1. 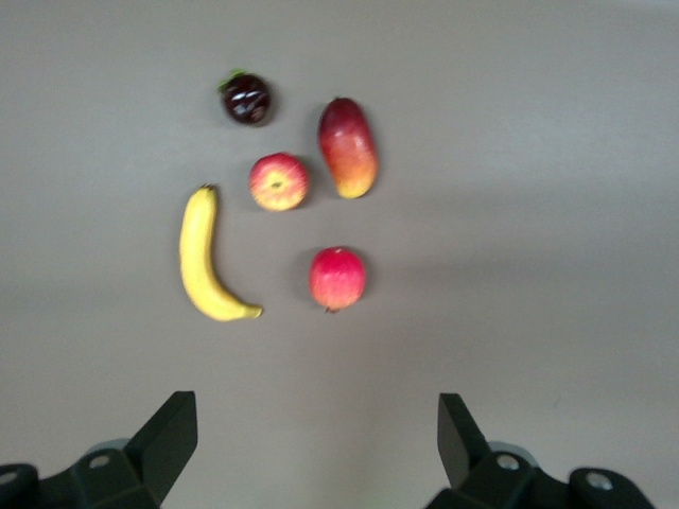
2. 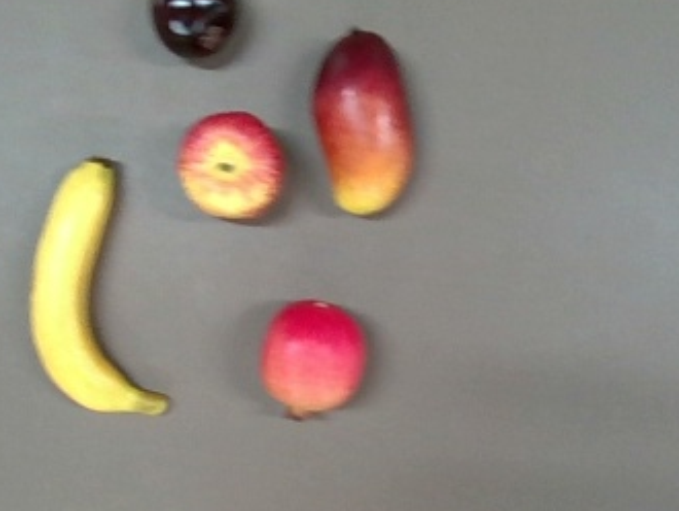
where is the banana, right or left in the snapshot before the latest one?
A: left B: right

A

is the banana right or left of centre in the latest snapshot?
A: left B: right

A

